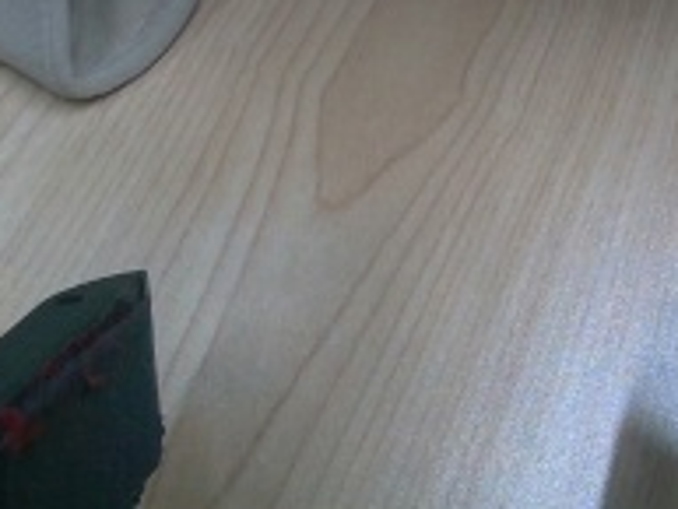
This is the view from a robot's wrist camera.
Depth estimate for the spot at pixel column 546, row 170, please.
128 mm

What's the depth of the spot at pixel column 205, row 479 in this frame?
100 mm

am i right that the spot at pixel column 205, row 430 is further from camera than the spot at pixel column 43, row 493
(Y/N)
Y

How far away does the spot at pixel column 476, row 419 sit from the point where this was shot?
105 mm

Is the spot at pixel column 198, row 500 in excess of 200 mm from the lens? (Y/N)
N

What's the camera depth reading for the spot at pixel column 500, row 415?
106 mm

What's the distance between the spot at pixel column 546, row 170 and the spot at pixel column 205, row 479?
74 mm

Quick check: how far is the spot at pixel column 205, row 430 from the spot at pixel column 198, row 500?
10 mm

